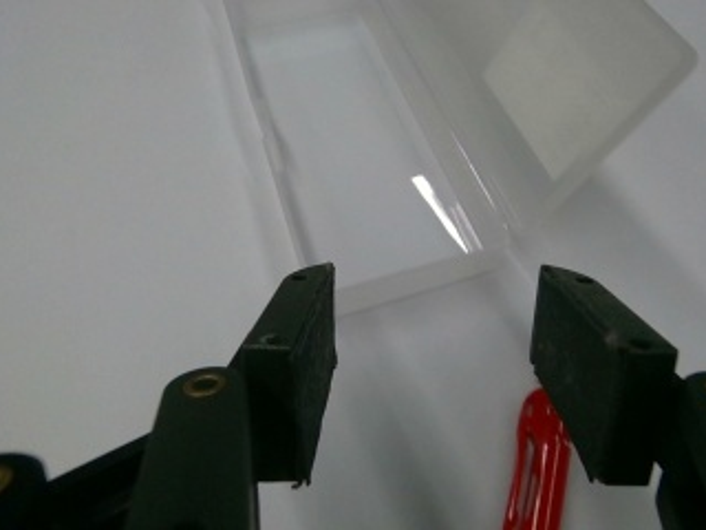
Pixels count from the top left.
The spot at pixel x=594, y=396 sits 7.4 cm from the camera.
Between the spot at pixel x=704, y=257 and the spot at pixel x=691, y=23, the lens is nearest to the spot at pixel x=704, y=257.
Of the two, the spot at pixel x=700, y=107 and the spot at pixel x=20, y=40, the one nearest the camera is the spot at pixel x=700, y=107.
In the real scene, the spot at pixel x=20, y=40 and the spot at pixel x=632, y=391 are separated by 30.8 cm, point to point.
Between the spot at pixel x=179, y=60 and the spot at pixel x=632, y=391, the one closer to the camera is the spot at pixel x=632, y=391.
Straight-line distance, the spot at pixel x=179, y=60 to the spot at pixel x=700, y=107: 25.3 cm.
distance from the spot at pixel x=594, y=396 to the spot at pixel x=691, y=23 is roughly 27.5 cm
